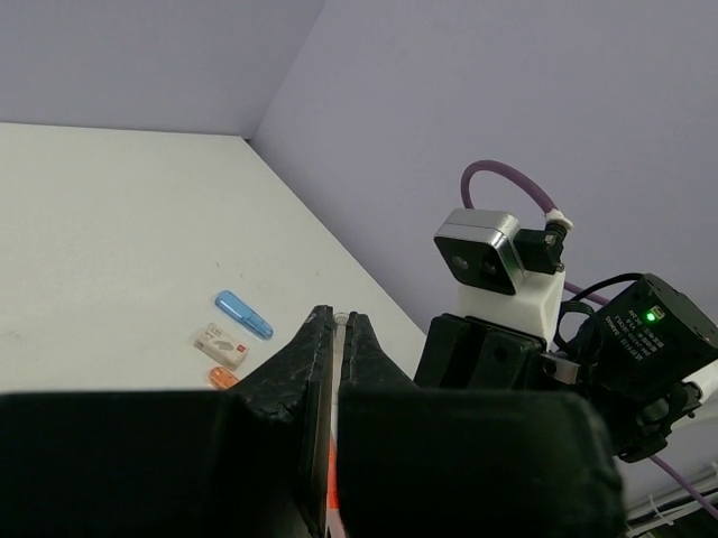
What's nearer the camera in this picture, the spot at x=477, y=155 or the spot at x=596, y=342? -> Looks like the spot at x=596, y=342.
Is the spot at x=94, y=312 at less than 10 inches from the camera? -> no
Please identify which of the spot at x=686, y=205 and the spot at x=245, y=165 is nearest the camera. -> That's the spot at x=686, y=205.
